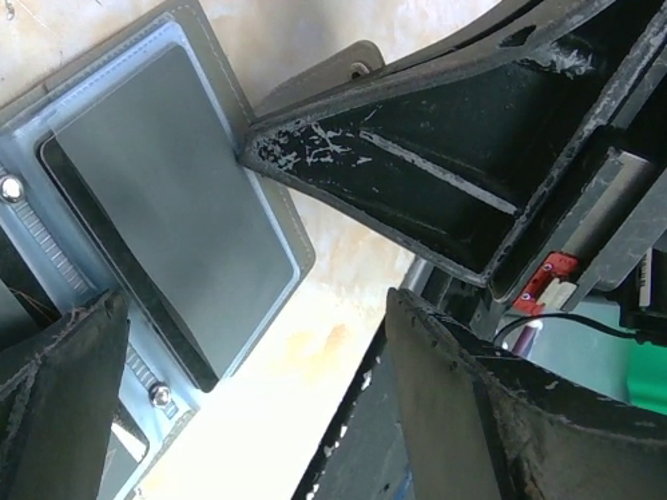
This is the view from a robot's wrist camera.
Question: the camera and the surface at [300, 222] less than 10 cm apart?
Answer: No

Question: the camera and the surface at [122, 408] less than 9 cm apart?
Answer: No

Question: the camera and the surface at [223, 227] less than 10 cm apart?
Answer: No

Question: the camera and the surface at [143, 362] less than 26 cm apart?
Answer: Yes

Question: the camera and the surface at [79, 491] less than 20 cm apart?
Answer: Yes

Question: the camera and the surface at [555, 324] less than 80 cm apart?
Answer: Yes

